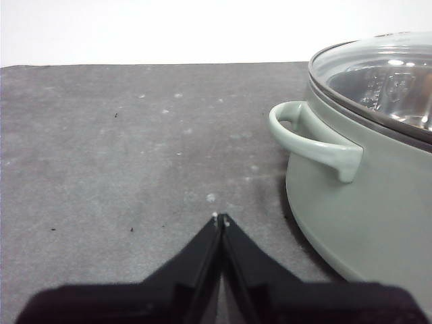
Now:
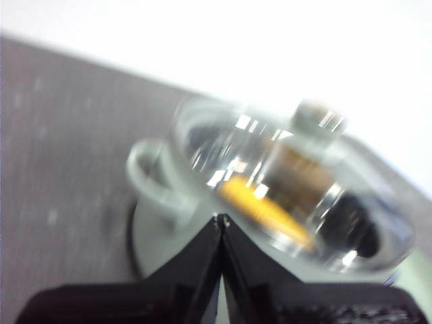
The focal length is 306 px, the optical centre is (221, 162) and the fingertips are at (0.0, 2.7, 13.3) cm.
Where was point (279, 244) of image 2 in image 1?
out of view
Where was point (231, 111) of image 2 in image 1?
[378, 47]
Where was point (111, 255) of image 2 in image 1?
[271, 225]
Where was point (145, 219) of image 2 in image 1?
[300, 176]
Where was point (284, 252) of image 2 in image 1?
out of view
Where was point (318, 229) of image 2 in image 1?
out of view
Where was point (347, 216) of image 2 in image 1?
out of view
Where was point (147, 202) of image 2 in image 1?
[299, 156]
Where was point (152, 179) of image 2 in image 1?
[299, 134]
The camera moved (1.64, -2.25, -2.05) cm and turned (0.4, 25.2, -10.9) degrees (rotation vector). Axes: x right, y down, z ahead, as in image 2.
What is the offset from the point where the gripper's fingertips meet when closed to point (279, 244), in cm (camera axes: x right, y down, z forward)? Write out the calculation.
In image 1: out of view, so can't triangulate
Depth ≈ 20.4 cm
Right of the camera = (x - centre x) * depth / focal length = (279 - 221) * 20.4 / 306 = 3.9 cm
Down from the camera = (y - centre y) * depth / focal length = (244 - 162) * 20.4 / 306 = 5.5 cm
Offset = (right, down, depth) - fingertips = (3.9, 5.5, 20.4) - (0.0, 2.7, 13.3) = (3.9, 2.8, 7.1) cm
Between the fingers? no
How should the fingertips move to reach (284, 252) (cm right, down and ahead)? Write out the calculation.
In image 1: out of view, so can't triangulate
Depth ≈ 20.2 cm
Right of the camera = (x - centre x) * depth / focal length = (284 - 221) * 20.2 / 306 = 4.2 cm
Down from the camera = (y - centre y) * depth / focal length = (252 - 162) * 20.2 / 306 = 5.9 cm
Offset = (right, down, depth) - fingertips = (4.2, 5.9, 20.2) - (0.0, 2.7, 13.3) = (4.2, 3.2, 6.9) cm
Between the fingers? no
